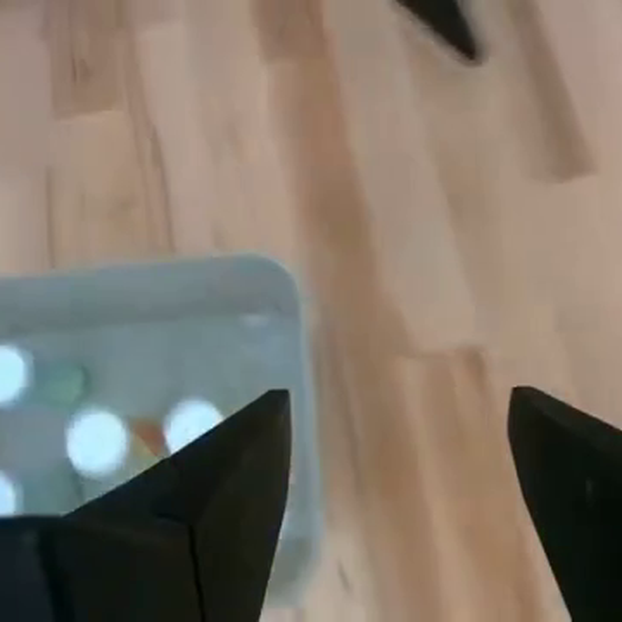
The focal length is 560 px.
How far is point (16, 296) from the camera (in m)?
0.27
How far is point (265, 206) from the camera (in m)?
0.31
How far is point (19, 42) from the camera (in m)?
0.33
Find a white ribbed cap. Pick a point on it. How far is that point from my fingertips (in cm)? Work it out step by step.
Where the fingertips would meet: at (406, 413), depth ≈ 11.0 cm
White ribbed cap: at (99, 443), depth ≈ 24.0 cm
Ahead = object depth − fingertip depth = 24.0 − 11.0 = 13.0 cm
Right of the fingertips ≈ -12.0 cm
Down from the fingertips ≈ 3.6 cm
Total distance = √(ahead² + right² + down²) = √(13.0² + (-12.0)² + 3.6²) = 18.1 cm
